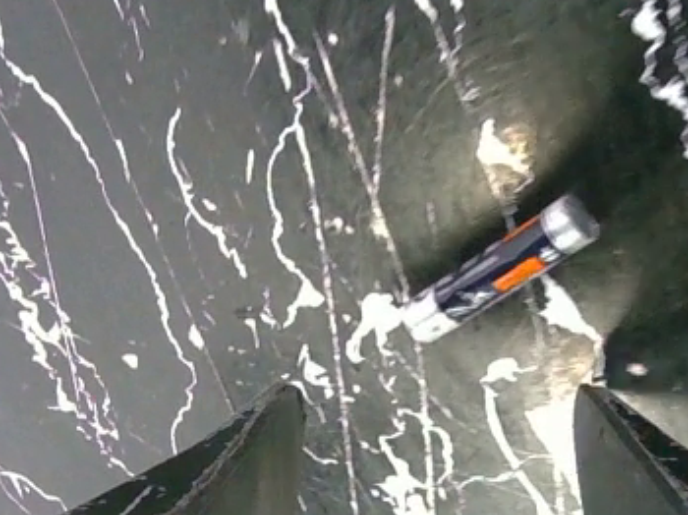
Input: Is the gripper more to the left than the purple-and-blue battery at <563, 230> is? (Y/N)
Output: Y.
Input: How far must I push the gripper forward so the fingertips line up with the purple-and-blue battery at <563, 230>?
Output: Close to 0.7 inches.
